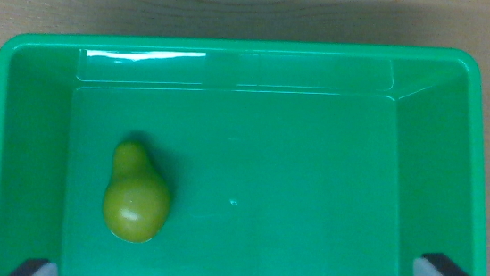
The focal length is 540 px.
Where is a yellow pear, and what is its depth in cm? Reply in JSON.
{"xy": [137, 195], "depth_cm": 50.2}
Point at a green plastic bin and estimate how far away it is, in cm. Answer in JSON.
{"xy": [313, 161], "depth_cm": 57.3}
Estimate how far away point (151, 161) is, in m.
0.564
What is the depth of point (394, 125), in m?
0.580
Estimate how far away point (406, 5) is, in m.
0.598
